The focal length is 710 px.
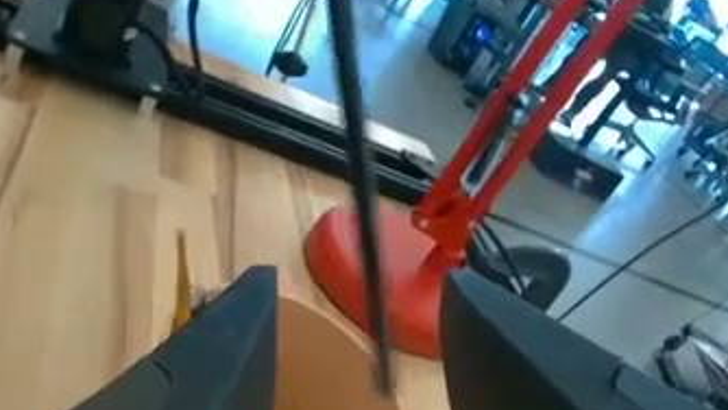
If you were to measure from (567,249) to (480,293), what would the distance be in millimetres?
3492

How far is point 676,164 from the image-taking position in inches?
193.78

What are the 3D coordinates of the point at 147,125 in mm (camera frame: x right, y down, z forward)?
(-173, -63, 553)

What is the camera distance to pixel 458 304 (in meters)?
0.098

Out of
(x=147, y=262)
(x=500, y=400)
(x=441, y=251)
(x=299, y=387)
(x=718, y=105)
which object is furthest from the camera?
(x=718, y=105)

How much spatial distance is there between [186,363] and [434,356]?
433 mm

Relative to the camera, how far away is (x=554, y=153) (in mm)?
4299

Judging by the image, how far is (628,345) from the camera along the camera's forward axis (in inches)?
112.78

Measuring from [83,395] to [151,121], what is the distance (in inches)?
11.73

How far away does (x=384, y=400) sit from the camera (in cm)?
22.2

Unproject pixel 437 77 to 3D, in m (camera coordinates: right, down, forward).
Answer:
(0.485, -0.864, 4.894)

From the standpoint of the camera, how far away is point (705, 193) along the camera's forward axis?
187.36 inches

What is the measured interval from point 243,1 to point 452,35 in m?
2.220

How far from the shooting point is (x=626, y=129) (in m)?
4.755

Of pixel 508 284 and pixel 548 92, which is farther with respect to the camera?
pixel 508 284

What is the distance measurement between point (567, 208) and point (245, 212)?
3.666 metres

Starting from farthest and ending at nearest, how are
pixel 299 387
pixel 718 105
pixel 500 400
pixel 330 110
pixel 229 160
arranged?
pixel 718 105 > pixel 330 110 > pixel 229 160 > pixel 299 387 > pixel 500 400

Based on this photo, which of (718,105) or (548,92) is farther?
(718,105)

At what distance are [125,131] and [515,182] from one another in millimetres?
3555

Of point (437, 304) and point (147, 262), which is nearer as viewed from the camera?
point (147, 262)

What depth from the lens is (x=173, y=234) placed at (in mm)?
454

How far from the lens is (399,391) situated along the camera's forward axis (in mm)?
444

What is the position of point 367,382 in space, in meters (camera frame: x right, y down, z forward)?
(0.001, 0.058, 0.229)
